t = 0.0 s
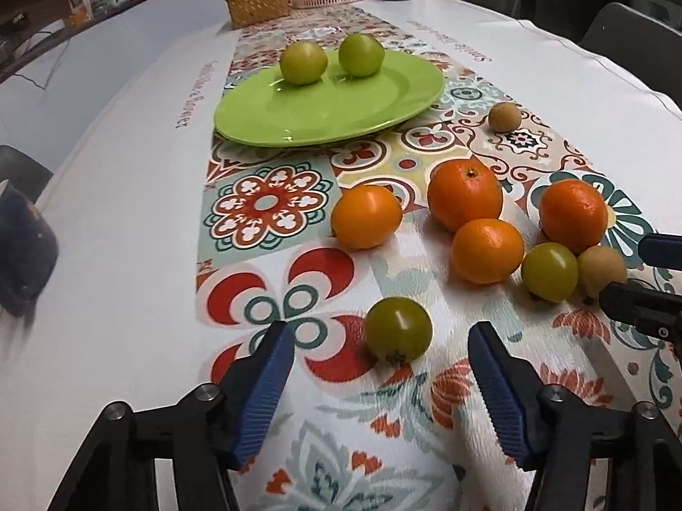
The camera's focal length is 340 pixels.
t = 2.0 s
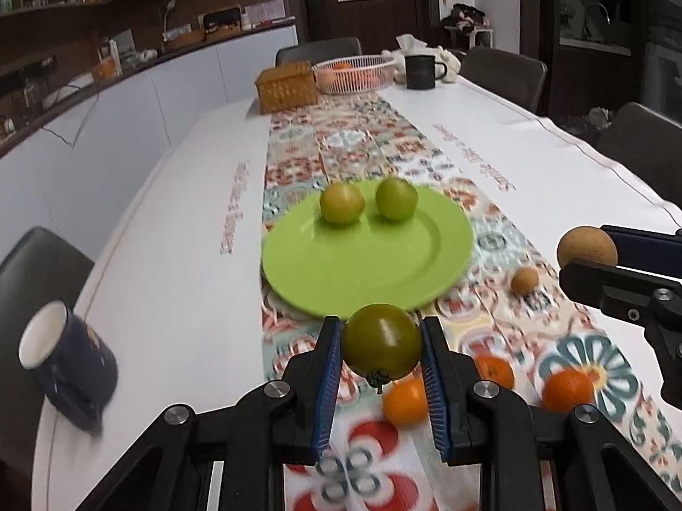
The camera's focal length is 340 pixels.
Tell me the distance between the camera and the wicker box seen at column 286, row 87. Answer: 804 mm
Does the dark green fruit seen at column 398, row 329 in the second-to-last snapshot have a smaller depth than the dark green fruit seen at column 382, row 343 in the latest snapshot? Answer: no
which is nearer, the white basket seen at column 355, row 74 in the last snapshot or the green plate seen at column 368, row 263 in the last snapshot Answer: the green plate
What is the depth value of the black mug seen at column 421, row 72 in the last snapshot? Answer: 844 mm
